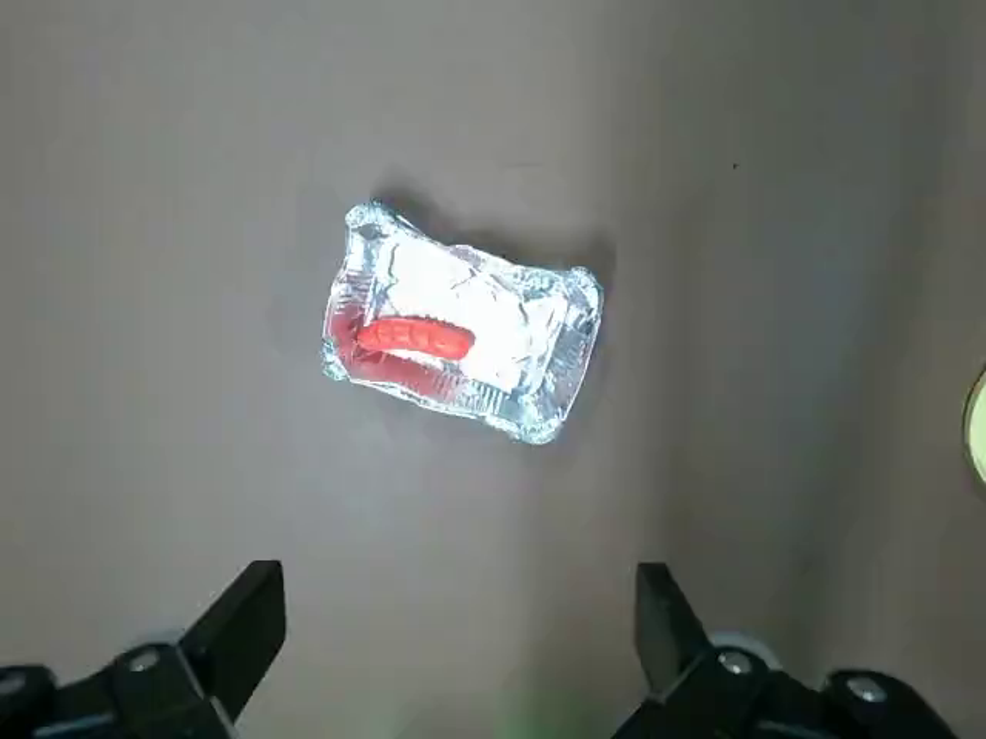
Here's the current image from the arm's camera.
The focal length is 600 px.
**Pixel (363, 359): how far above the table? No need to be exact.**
27 millimeters.

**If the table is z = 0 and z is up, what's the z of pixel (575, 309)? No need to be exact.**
43 millimeters.

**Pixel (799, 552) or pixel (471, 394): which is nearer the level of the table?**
Pixel (799, 552).

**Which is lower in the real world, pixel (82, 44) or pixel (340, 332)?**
Pixel (82, 44).

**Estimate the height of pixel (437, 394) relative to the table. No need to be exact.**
34 millimeters.

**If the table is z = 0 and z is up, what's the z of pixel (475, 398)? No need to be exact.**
27 millimeters.

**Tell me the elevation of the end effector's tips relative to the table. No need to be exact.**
404 millimeters.

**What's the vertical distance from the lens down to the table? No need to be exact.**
543 millimeters.

